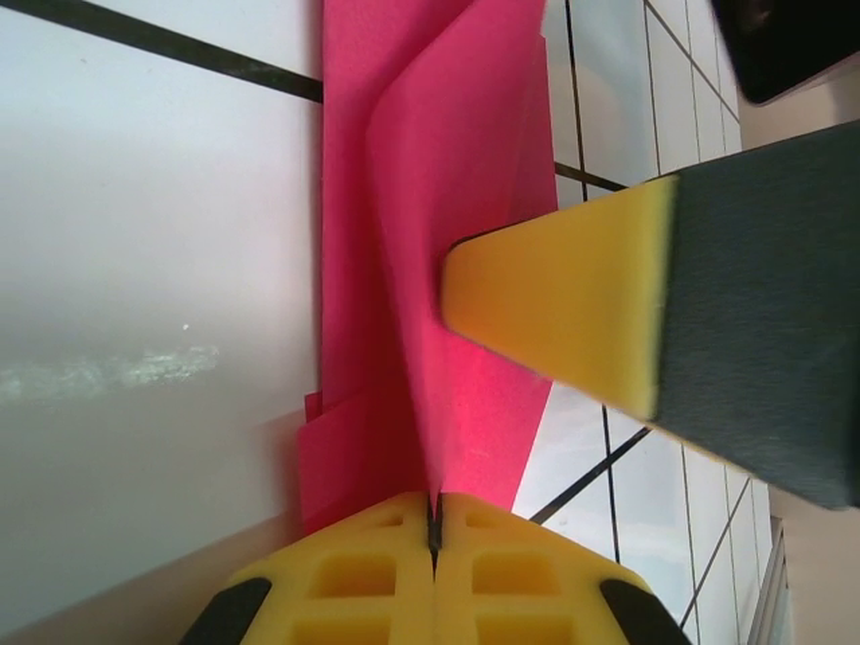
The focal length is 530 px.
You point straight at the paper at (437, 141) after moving 0.0 cm right and 5.8 cm up.
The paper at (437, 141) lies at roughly 10.3 cm from the camera.
